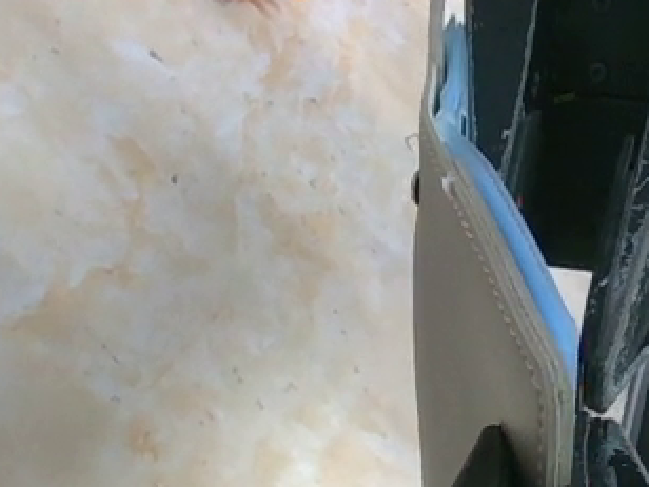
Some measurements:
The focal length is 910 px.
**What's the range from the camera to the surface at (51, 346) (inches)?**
12.4 inches

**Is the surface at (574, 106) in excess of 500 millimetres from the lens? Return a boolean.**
False

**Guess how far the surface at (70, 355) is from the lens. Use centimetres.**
31.7 centimetres

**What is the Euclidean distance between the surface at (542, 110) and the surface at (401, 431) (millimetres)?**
195 millimetres

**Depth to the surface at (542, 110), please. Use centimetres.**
23.6 centimetres

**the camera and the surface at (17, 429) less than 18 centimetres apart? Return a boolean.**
False

